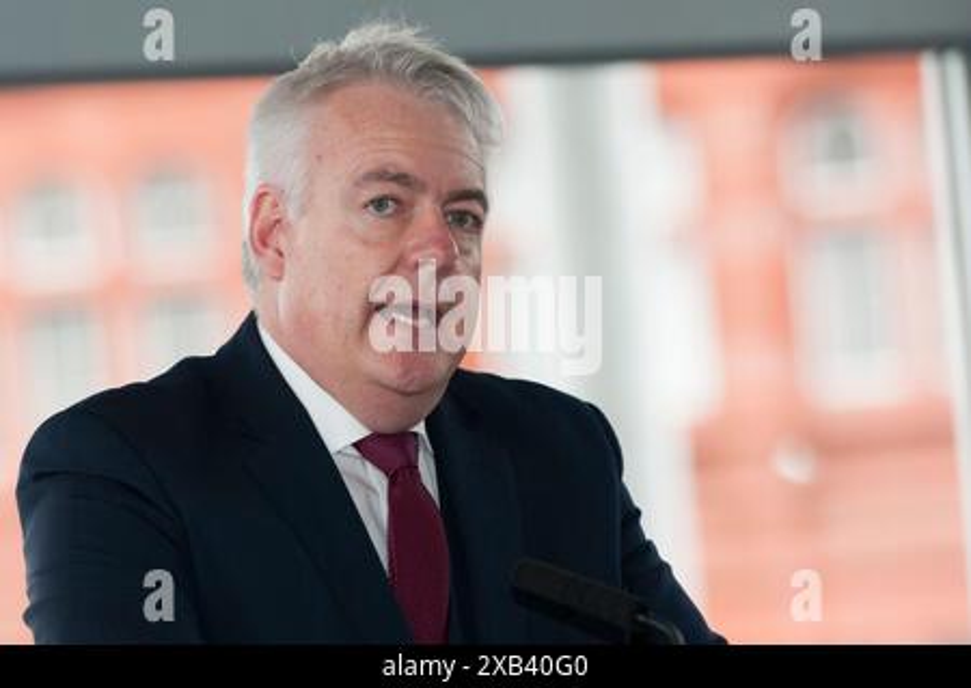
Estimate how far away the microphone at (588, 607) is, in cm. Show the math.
Edge pixels: (513, 577), (684, 642)
True size across the view ≈ 12.1 cm
Apparent size = √((684 − 513)² + (642 − 577)²) = 183 px
Focal length ≈ 6330 px
Distance from the camera = focal length × true size / apparent size = 6330 × 12.1 / 183 = 418.5 cm
